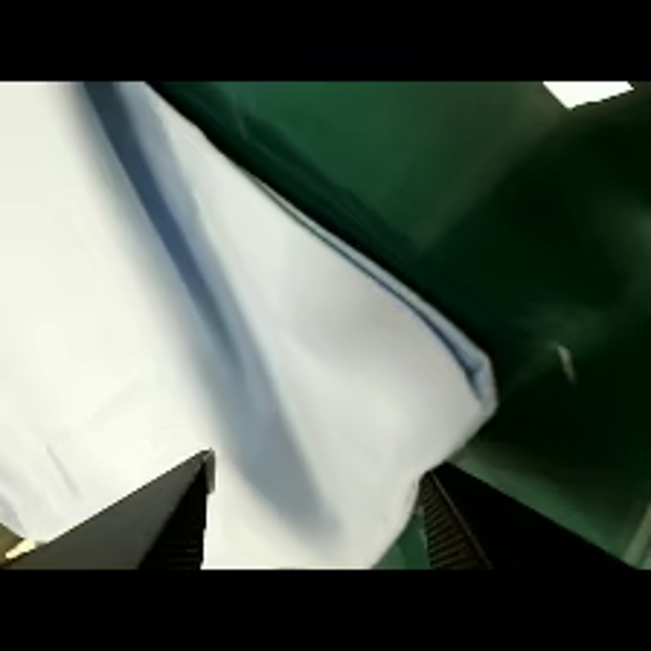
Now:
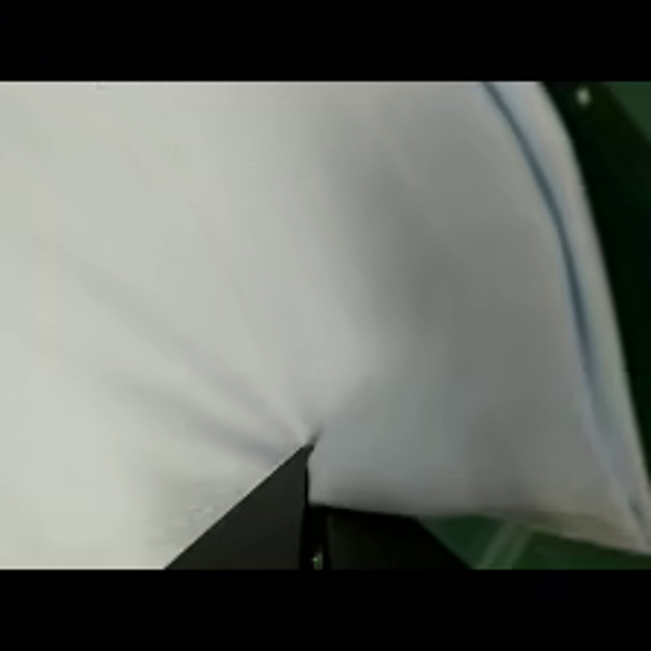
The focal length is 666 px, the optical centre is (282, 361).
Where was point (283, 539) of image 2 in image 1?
on the gripper
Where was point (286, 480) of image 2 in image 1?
on the gripper
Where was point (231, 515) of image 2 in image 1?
on the gripper
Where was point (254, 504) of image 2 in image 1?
on the gripper
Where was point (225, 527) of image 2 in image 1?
on the gripper
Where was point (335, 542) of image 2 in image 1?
on the gripper
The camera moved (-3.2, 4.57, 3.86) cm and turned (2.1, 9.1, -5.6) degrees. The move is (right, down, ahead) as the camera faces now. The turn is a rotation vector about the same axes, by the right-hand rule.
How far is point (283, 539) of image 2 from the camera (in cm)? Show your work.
Same point in image 1: it moves with the camera, so can't triangulate
Depth ≈ 13.8 cm
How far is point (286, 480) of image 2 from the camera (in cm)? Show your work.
Same point in image 1: it moves with the camera, so can't triangulate
Depth ≈ 16.9 cm
